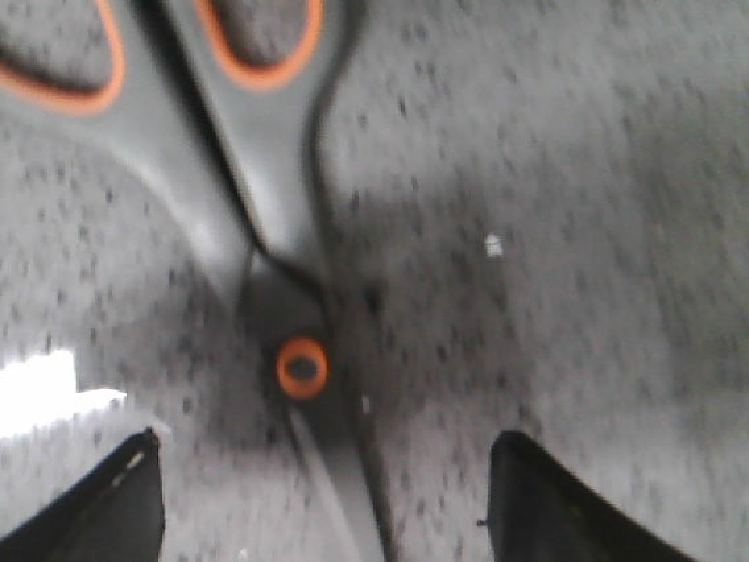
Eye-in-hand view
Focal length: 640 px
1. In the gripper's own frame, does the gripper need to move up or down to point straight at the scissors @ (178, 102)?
up
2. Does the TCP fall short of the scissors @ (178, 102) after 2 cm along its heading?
yes
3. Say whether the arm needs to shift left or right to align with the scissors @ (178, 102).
left
